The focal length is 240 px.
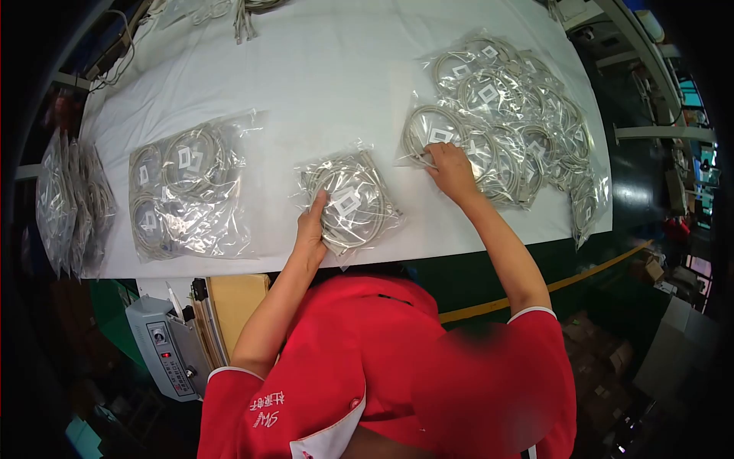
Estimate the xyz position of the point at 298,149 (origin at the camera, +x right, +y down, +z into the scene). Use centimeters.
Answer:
(-13.9, -17.6, 41.9)

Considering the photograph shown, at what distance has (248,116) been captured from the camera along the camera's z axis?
36.3 centimetres

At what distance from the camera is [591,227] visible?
522 millimetres

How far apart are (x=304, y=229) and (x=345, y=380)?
0.263m

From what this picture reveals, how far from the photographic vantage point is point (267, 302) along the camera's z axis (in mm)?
326

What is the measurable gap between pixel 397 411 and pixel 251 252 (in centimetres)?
35.1

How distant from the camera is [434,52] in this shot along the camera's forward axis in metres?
0.387

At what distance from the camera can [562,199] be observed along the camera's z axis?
0.512 meters

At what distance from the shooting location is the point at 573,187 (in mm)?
470

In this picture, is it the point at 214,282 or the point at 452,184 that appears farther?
the point at 214,282

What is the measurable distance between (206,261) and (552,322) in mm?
624

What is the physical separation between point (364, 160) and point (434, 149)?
5.03 inches

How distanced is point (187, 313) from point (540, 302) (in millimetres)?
672

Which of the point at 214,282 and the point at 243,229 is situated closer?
the point at 243,229

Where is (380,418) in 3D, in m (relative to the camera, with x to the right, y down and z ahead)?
(0.008, 0.136, 0.141)

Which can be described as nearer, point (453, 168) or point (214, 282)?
point (453, 168)

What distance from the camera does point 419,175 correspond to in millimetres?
448

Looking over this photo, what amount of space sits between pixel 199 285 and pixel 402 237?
19.25 inches

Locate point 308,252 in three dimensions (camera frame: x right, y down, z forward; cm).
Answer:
(-9.7, 1.9, 36.7)

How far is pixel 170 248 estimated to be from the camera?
1.227 ft

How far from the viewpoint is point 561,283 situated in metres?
1.092
